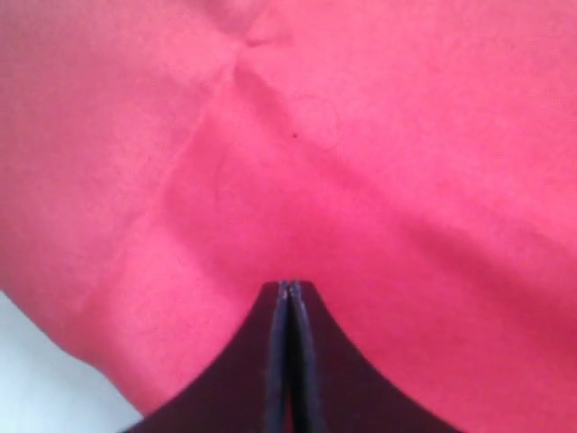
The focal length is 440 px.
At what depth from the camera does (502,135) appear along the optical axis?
12.4 centimetres

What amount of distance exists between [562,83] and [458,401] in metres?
0.09

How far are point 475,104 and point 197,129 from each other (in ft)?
0.27

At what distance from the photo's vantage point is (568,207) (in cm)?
11.8

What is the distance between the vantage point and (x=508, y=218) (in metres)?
0.12

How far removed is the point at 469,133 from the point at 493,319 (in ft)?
0.17

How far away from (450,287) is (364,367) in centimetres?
5.4

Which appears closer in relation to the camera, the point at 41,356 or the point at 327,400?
the point at 327,400

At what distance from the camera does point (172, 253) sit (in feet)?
0.44

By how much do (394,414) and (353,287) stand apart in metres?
0.06

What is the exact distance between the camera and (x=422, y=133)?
0.419 feet

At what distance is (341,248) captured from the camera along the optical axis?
0.415ft

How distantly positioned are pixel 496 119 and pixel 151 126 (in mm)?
102

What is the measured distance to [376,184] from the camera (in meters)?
0.13

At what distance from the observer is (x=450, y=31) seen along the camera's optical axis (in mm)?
129

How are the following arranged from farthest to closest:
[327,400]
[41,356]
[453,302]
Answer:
[41,356] → [453,302] → [327,400]

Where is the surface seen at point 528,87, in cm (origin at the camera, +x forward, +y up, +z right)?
(12.4, 3.0, 6.7)

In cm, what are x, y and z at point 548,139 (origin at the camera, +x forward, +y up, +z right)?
(12.2, 1.6, 7.1)

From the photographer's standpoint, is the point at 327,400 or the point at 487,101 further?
the point at 487,101

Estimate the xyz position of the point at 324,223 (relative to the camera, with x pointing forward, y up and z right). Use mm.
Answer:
(128, -8, 11)

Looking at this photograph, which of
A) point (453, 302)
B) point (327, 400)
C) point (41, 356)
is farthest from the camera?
point (41, 356)

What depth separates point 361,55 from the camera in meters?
0.13

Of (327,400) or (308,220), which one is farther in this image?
(308,220)
